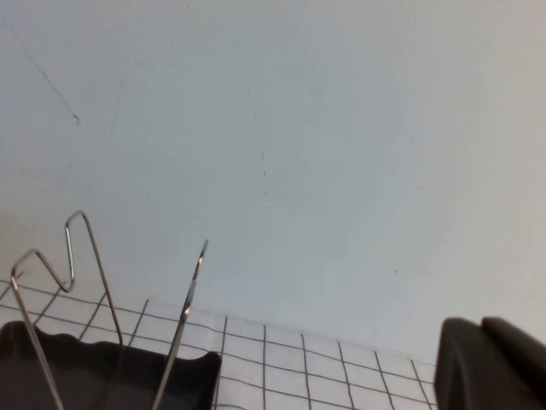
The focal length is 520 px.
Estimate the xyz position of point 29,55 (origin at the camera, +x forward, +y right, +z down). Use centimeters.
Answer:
(54.7, -25.3, -16.8)

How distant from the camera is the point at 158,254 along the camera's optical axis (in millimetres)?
638

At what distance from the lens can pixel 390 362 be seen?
0.661 m

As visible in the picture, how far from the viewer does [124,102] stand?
1.866 ft

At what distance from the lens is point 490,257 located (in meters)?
0.643

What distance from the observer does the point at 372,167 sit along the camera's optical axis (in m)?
0.598

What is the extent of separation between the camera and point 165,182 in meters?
0.604

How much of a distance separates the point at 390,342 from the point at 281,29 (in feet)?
1.369

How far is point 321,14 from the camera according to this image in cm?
53.4

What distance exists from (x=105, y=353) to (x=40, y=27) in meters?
0.338

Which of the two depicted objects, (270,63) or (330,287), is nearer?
(270,63)

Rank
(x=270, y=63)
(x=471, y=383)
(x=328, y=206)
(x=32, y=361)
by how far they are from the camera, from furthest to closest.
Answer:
(x=328, y=206), (x=270, y=63), (x=32, y=361), (x=471, y=383)

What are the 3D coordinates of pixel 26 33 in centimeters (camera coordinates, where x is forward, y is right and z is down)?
(53.8, -25.3, -18.8)

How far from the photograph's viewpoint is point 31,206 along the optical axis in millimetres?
611

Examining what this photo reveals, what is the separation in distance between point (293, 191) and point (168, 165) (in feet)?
0.488

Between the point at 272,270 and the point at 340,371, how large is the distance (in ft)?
0.473

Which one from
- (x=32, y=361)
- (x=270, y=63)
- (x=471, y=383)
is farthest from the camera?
(x=270, y=63)

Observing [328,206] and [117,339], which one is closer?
[117,339]

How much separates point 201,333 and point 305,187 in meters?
0.210

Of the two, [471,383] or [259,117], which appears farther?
[259,117]

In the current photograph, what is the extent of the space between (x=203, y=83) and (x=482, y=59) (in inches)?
11.70

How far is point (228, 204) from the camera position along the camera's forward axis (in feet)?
2.018

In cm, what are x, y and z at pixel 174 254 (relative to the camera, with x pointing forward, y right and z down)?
(63.9, -12.0, 4.8)
